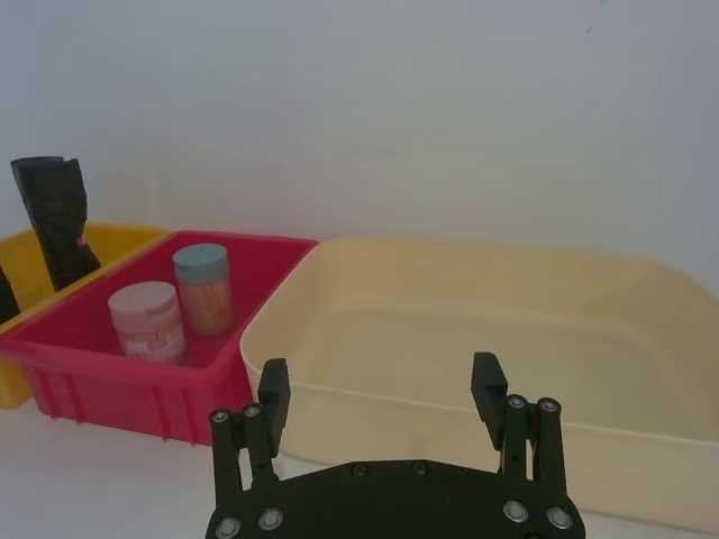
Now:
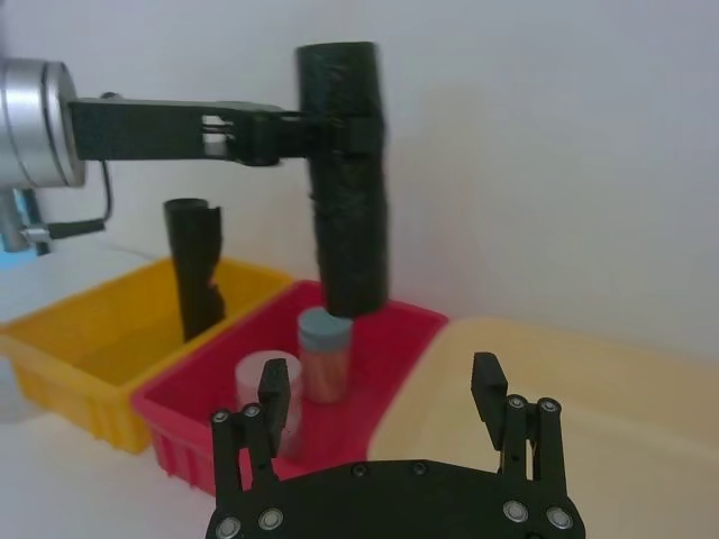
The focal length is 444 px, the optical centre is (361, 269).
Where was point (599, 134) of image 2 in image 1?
[457, 60]
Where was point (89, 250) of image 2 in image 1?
out of view
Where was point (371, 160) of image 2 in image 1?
moved
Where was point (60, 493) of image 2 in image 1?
out of view
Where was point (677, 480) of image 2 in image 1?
[547, 352]
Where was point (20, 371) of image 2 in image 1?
out of view
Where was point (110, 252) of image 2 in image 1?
out of view
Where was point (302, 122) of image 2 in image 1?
moved
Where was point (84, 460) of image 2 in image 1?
out of view
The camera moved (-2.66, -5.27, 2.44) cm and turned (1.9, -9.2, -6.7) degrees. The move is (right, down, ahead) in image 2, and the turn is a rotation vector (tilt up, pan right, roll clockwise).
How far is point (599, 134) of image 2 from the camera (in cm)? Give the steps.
Same point in image 1: (457, 60)
Lens distortion: small
Without the rotation = (457, 60) rotated by (-1.9, 9.2, 6.7) degrees = (557, 84)
Disparity in y = 84 - 134 = -50 px
Pixels from centre = 84 - 269 = -185 px
Depth = (focal length * move down - pixels from centre * move ahead) / disparity = (444 * (-5.27) - (-185) * 2.44) / (-50) = (-2339.88 - (-451.4)) / (-50) = -1888.48 / (-50) = 37.8 cm
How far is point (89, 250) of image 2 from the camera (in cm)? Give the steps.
Same point in image 1: out of view, so can't triangulate
Depth by eye ≈ 71.3 cm
